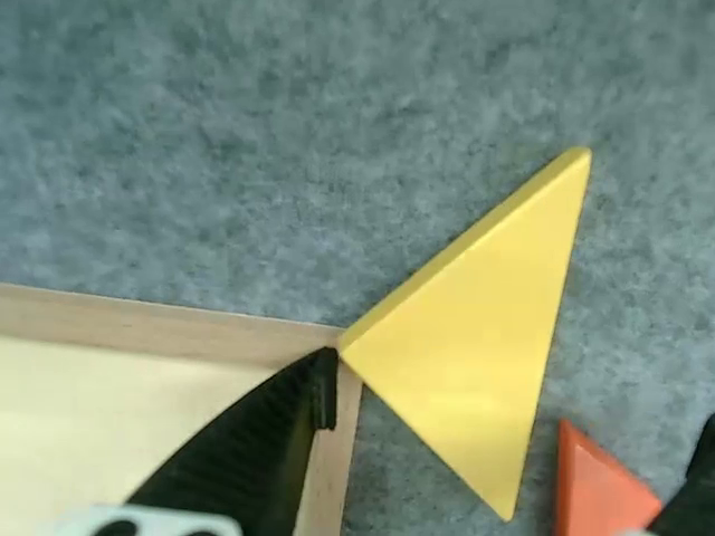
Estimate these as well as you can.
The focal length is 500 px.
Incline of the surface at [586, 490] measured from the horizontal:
1 degree
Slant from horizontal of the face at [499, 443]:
17 degrees
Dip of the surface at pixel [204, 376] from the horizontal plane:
2 degrees
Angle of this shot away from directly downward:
18 degrees
